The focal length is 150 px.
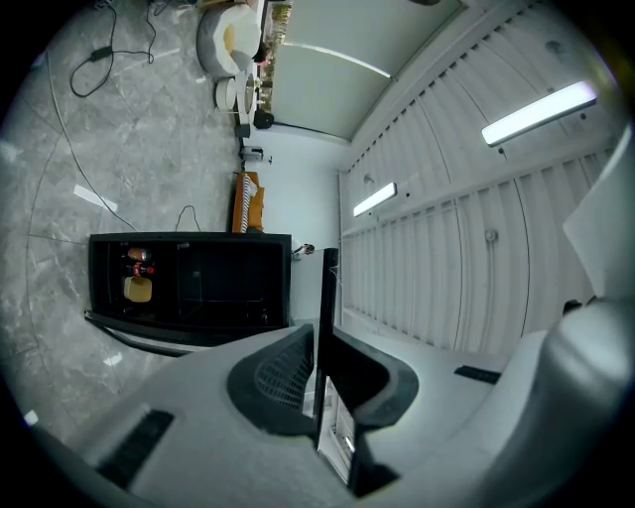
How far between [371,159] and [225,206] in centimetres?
309.2

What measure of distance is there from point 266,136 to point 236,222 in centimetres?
196.9

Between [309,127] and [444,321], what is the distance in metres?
4.142

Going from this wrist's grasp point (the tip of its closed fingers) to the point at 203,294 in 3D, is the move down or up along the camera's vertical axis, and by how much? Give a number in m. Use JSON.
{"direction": "down", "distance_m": 0.154}

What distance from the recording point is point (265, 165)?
331.6 cm

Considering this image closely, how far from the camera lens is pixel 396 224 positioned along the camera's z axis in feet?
7.297

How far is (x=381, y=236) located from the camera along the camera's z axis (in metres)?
2.569

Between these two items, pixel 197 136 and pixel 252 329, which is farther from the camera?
pixel 197 136

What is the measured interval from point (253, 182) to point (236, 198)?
1.905ft

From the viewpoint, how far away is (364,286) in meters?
3.023

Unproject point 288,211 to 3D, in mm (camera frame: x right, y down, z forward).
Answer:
(-670, -1008, 3451)

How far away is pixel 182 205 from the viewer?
3.722 ft

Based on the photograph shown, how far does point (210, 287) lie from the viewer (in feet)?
2.151

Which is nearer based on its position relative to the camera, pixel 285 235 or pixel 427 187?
pixel 285 235

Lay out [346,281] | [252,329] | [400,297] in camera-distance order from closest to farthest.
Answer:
[252,329], [400,297], [346,281]

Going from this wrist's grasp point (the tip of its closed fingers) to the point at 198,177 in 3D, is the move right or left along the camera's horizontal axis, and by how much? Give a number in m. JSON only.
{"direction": "left", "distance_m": 1.389}

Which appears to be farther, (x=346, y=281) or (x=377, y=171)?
(x=346, y=281)

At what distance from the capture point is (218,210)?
6.911 feet

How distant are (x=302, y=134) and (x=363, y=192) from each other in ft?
6.123

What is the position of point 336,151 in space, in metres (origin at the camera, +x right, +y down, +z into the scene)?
(0.493, -2.470, 3.154)

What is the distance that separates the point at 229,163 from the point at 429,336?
4258mm

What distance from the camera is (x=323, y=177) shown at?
12.368 ft

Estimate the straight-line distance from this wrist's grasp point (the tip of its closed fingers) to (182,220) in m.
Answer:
1.744

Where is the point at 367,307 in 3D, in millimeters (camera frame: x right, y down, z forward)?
(1057, 1098, 2890)

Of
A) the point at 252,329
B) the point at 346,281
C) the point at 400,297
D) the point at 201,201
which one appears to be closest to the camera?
the point at 252,329

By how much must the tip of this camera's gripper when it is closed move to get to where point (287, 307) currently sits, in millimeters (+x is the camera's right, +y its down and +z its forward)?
(-112, 138, 403)

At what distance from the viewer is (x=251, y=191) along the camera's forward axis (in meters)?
2.863
